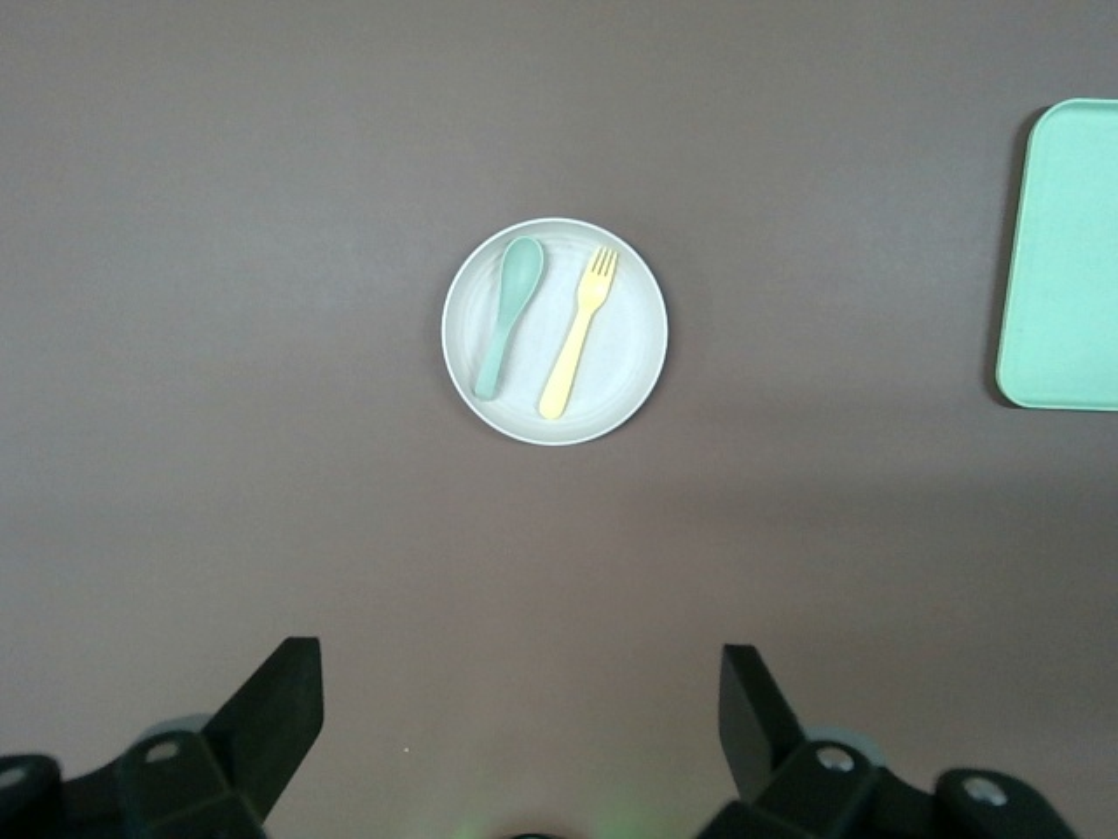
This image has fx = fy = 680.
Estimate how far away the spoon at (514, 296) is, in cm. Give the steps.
Actual size ~ 14.8 cm
Edges: (492, 400), (528, 237)
Size in the image = sqrt((528 - 492)**2 + (400 - 237)**2) = 167 px
Depth = focal length * actual size / size in the image = 680 * 14.8 / 167 = 60.3 cm
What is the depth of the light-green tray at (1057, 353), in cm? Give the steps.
Actual size ~ 26.3 cm
Edges: (1057, 105), (1057, 408)
Size in the image = 408 - 105 = 303 px
Depth = focal length * actual size / size in the image = 680 * 26.3 / 303 = 59.0 cm
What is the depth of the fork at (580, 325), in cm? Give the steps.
Actual size ~ 16.0 cm
Edges: (550, 417), (607, 248)
Size in the image = sqrt((607 - 550)**2 + (417 - 248)**2) = 178 px
Depth = focal length * actual size / size in the image = 680 * 16.0 / 178 = 61.1 cm
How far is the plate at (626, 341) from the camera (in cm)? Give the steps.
Actual size ~ 20.1 cm
Edges: (554, 219), (554, 444)
Size in the image = 444 - 219 = 225 px
Depth = focal length * actual size / size in the image = 680 * 20.1 / 225 = 60.7 cm
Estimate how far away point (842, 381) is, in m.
0.623
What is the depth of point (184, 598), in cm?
66.7
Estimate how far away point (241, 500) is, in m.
0.651
